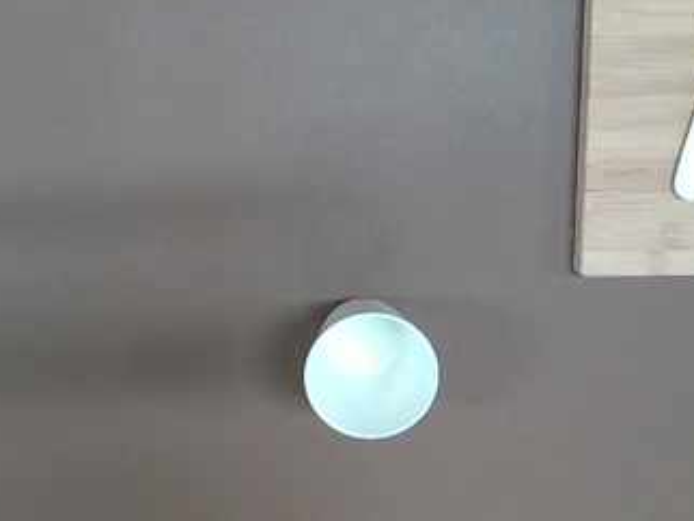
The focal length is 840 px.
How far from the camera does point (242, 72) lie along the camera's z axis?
52.5 cm

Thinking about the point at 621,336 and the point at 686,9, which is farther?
the point at 621,336

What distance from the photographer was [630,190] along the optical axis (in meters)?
0.532

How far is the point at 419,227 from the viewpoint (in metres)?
0.548

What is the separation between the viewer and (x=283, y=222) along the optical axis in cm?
54.3

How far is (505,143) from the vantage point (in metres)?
0.540

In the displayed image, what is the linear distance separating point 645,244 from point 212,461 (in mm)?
322

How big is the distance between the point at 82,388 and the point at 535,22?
379 mm

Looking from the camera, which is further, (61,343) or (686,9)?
(61,343)

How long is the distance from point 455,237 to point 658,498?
0.784 feet

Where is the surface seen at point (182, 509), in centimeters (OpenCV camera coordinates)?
(-11.6, 17.5, 57.6)

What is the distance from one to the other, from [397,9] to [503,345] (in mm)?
229

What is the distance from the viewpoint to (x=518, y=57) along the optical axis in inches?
20.86

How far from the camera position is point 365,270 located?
551 mm

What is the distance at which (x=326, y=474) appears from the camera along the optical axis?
576mm

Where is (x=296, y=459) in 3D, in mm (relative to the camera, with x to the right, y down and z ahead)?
(-35, 138, 573)

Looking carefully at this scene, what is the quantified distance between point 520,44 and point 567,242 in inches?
5.15

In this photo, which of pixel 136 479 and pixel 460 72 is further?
pixel 136 479

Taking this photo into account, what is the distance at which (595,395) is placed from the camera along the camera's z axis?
0.573 metres

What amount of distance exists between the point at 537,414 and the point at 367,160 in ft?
0.689

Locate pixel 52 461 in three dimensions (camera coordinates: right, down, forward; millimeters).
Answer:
(-204, 140, 566)
